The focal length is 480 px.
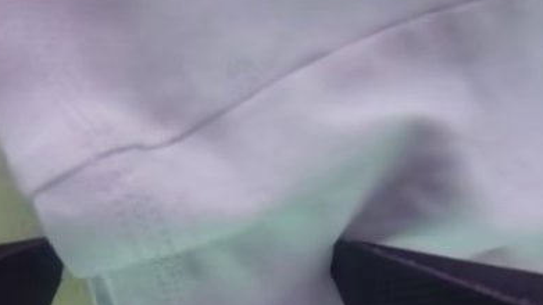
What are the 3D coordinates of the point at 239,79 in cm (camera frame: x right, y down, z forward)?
(-0.7, -1.6, 10.3)

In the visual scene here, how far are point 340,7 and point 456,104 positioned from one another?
0.042 meters

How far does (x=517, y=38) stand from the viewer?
5.24 inches

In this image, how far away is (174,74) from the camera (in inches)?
3.86

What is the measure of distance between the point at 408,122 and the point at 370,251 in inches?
1.38

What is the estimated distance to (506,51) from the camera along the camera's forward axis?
132 mm

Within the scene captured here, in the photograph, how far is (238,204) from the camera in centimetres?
9.9

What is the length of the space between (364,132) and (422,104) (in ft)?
0.066

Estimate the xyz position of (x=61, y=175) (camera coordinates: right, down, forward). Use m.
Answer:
(-0.041, 0.005, 0.088)

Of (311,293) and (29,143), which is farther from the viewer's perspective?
(311,293)

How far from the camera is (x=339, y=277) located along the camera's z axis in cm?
11.0

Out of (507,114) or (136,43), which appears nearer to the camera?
(136,43)

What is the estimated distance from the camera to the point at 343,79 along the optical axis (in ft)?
0.362

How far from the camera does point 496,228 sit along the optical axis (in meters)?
0.128

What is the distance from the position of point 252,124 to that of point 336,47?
28 mm

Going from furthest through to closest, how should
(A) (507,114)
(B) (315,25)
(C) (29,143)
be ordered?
(A) (507,114)
(B) (315,25)
(C) (29,143)

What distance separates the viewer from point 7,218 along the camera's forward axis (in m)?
0.103

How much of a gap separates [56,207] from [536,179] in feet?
0.448

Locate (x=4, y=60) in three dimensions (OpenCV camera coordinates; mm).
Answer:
(-54, -19, 86)

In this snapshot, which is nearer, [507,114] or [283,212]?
[283,212]

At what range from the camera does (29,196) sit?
87 mm

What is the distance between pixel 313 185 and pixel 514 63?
0.263 ft

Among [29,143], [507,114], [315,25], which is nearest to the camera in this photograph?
[29,143]
